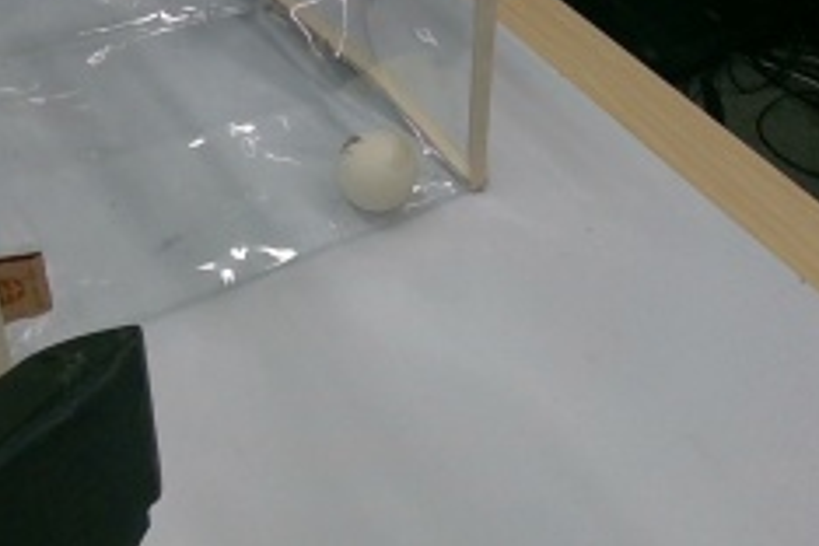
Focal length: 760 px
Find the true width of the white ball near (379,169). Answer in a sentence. Side to side, the width of the white ball near (379,169) is about 4.0 cm.
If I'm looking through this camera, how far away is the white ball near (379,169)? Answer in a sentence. From the viewpoint of this photo, the white ball near (379,169) is 35.9 cm away.
